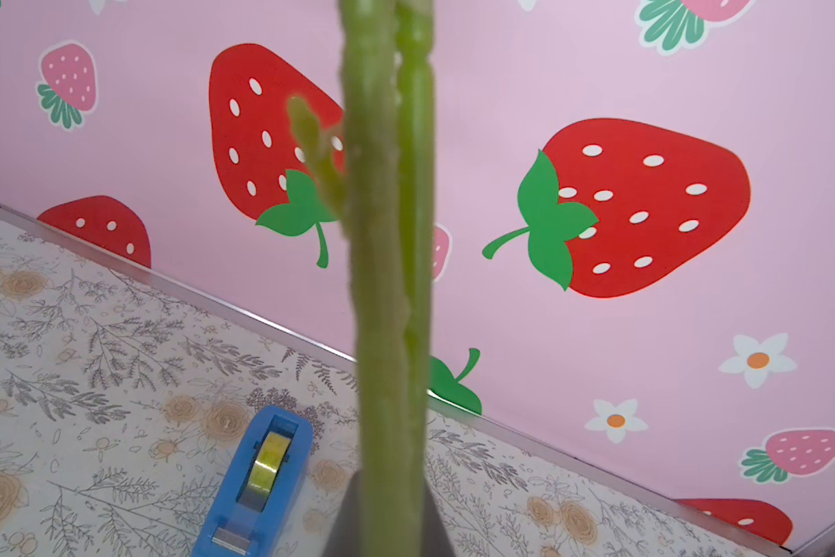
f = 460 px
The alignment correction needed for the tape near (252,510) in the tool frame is 4.1in left and 9.5in down.
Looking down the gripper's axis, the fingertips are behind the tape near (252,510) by 6.4in.
